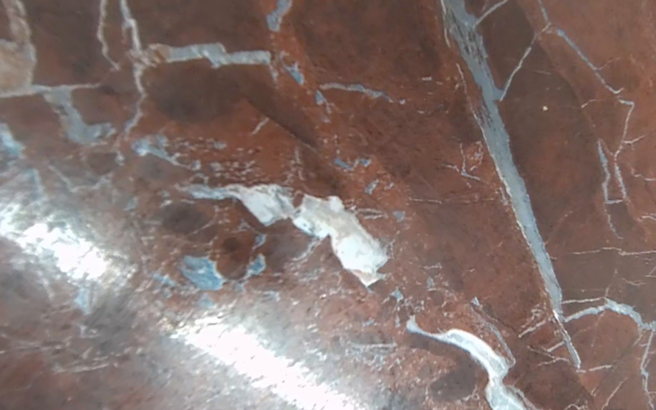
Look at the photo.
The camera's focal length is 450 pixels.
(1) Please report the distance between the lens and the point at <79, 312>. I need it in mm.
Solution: In camera coordinates, the point at <79, 312> has a depth of 128 mm.
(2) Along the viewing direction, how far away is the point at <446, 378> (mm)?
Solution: The point at <446, 378> is at a depth of 152 mm.
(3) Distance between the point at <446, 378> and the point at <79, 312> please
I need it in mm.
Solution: A string stretched from the point at <446, 378> to the point at <79, 312> would measure 106 mm.
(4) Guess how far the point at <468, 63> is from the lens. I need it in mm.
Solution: The image puts the point at <468, 63> at a depth of 121 mm.
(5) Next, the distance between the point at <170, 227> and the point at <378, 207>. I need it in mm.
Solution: The real-world distance between the point at <170, 227> and the point at <378, 207> is approximately 52 mm.
